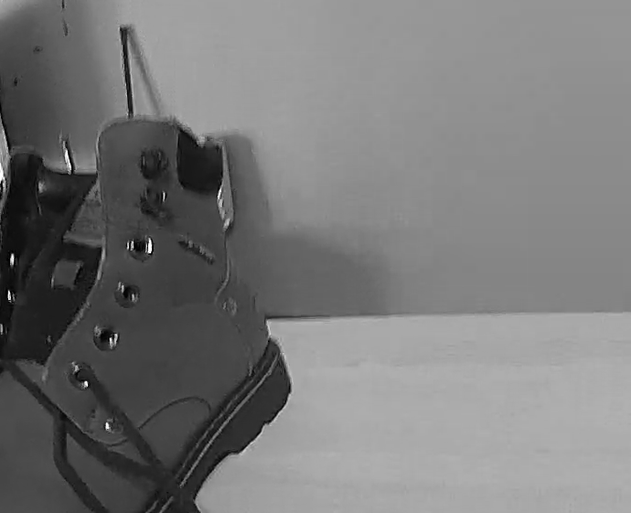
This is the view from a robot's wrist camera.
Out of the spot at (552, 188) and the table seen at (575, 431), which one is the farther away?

the spot at (552, 188)

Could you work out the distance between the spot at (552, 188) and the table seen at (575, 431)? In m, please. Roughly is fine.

1.28 m

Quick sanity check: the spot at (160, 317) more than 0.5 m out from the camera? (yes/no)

no

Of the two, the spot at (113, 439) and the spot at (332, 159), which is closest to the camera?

the spot at (113, 439)

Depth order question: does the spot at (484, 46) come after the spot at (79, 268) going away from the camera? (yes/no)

yes

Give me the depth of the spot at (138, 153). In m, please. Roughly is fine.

0.29 m

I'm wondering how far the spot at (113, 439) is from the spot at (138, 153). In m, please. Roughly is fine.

0.13 m

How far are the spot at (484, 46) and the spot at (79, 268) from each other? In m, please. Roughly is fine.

1.33 m

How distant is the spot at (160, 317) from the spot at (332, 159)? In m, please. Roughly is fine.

1.48 m

